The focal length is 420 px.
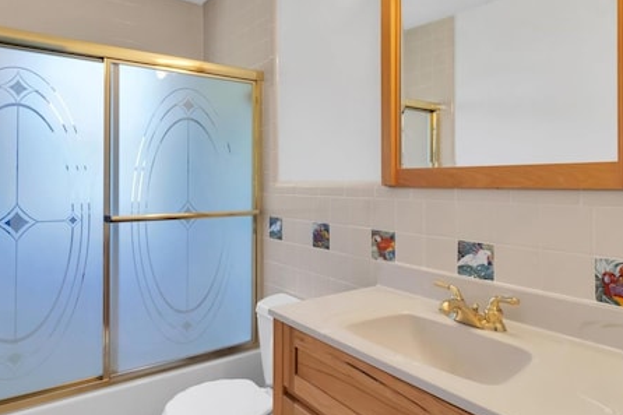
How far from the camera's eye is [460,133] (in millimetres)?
1327

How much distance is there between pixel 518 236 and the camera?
47.8 inches

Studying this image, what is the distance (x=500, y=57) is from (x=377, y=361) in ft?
2.95

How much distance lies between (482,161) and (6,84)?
1.70 metres

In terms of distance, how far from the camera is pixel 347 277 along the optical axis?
68.0 inches

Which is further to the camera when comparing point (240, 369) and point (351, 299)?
point (240, 369)

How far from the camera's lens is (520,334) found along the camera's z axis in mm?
1151

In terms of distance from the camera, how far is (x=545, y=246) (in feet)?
3.83

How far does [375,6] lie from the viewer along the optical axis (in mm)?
1553

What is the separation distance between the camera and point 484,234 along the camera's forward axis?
129 centimetres

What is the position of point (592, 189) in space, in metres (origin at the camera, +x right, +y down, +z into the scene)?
(0.65, -0.05, 1.07)

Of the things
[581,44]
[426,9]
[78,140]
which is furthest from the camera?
[78,140]

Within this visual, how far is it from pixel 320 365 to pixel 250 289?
1179mm

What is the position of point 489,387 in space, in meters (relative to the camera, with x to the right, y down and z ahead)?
(0.32, 0.33, 0.84)

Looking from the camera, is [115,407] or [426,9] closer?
[426,9]

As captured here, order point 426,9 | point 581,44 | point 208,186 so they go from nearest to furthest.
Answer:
point 581,44 → point 426,9 → point 208,186

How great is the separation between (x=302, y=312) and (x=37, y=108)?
51.3 inches

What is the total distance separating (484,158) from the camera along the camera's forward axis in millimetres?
1269

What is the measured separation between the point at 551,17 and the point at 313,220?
1109 mm

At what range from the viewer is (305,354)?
1.16 m

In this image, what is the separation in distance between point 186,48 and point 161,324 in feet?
5.70

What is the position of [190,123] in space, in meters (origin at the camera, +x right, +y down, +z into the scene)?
(-0.60, -0.41, 1.98)

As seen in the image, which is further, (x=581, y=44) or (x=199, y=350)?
(x=199, y=350)
